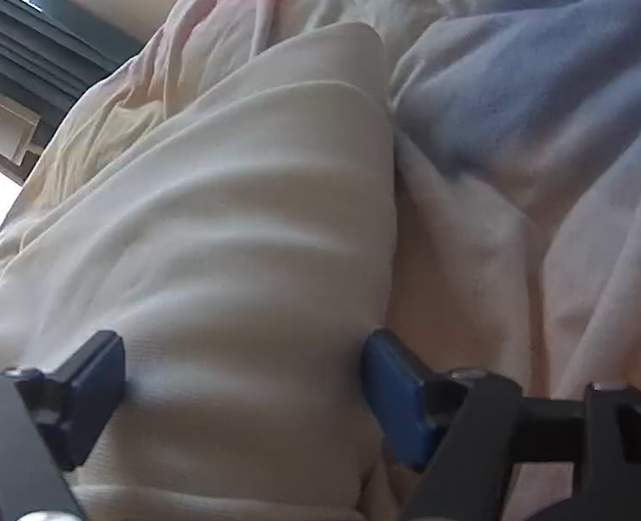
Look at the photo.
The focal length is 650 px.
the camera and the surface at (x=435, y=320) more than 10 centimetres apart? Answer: yep
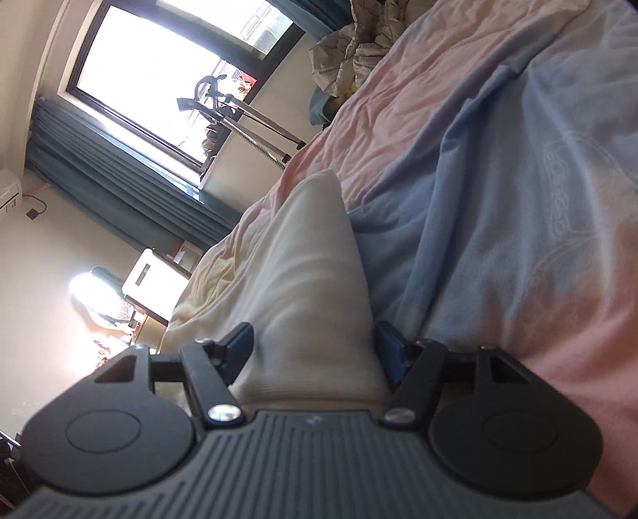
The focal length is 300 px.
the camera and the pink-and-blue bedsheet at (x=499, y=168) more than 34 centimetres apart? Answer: nope
